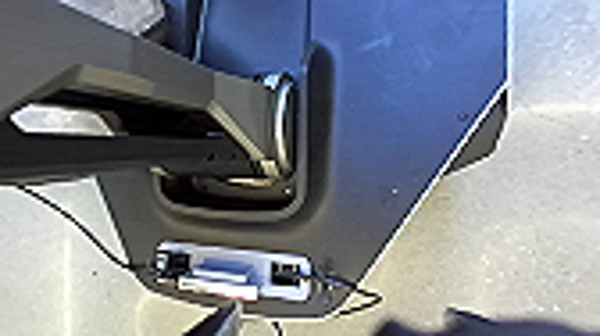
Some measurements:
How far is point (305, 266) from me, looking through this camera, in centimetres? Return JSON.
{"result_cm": 40.5}
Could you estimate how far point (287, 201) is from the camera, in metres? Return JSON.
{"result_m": 0.411}
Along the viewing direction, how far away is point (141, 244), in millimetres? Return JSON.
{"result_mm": 495}
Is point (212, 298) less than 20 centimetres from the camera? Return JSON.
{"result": false}
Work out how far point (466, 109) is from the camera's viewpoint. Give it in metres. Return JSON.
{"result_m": 0.366}
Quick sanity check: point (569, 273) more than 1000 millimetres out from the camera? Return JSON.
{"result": false}
